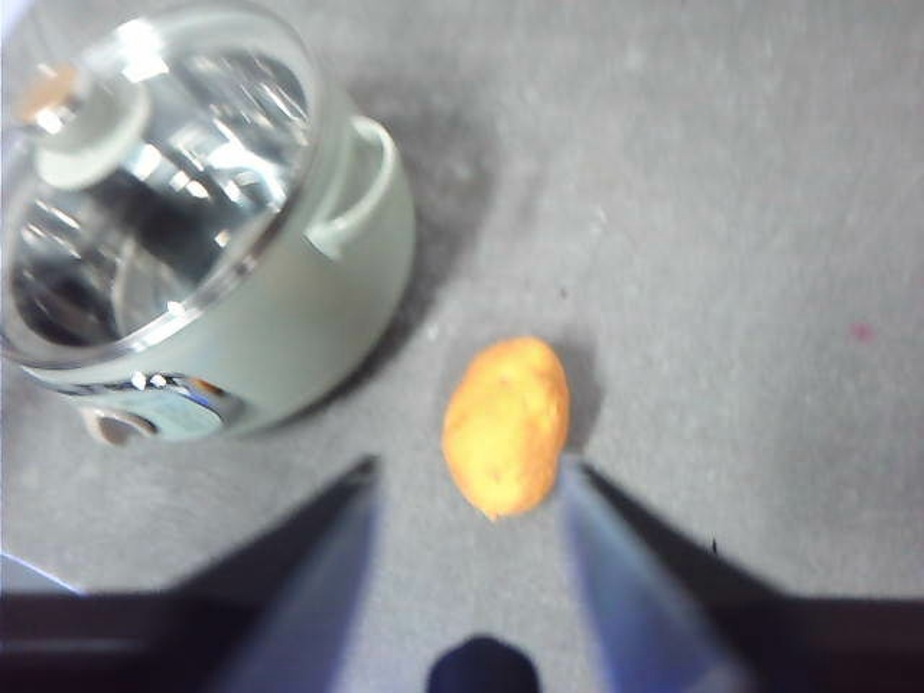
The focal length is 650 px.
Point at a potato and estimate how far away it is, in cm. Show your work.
Pixel: (506, 423)
Opposite edges: (506, 340), (506, 516)
Size in pixels = 516 - 340 = 176 px
True size: about 9.2 cm
Distance = focal length * true size / size in pixels = 650 * 9.2 / 176 = 34.0 cm
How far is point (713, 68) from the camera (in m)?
0.43
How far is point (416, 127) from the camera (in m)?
0.49
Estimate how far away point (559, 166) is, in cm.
43.7
